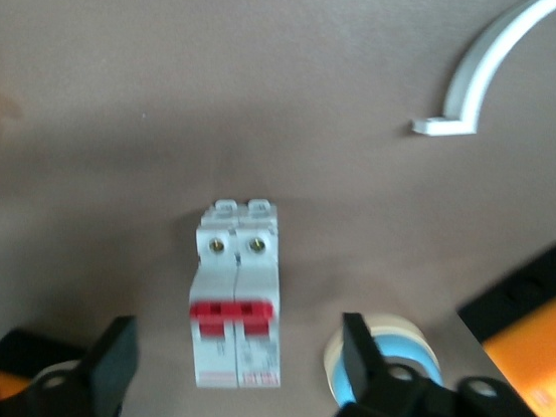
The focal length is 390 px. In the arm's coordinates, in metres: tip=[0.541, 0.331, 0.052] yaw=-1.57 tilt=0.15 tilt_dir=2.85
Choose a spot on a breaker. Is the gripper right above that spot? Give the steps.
Breaker: at (235, 291)
Going straight down, the gripper lands at: (239, 325)
Gap right in the image: about -0.001 m
Gap up in the image: about 0.019 m
Image right, in the arm's axes = (cos(yaw), sin(yaw)) = (cos(-1.57), sin(-1.57)) = (0.001, -1.000)
Image up, in the arm's axes = (-sin(yaw), cos(yaw)) = (1.000, 0.001)
Move = gap right * image right + gap up * image up = -0.001 * (0.001, -1.000) + 0.019 * (1.000, 0.001) = (0.019, 0.001) m
Target = tip + move = (0.541, 0.331) + (0.019, 0.001) = (0.560, 0.332) m
Length of the move = sqrt(0.019^2 + 0.001^2) = 0.019 m
Lined up (within 0.02 m)? 0.019 < 0.02, so yes
